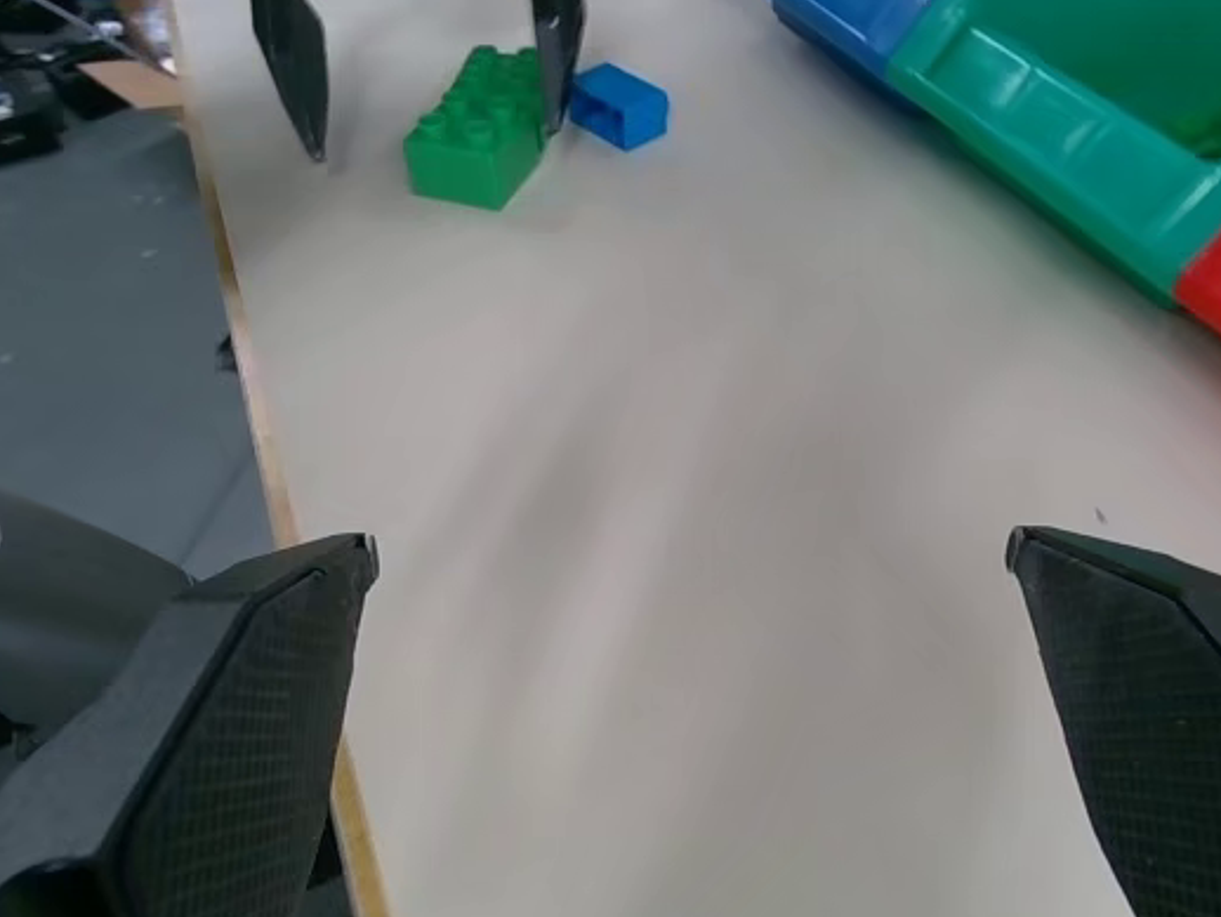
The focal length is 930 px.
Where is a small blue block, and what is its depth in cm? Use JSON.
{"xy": [616, 107], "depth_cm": 29.8}
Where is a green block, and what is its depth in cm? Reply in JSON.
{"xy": [470, 154], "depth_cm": 27.2}
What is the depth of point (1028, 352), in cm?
23.6
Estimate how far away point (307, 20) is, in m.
0.27
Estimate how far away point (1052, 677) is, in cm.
9.5
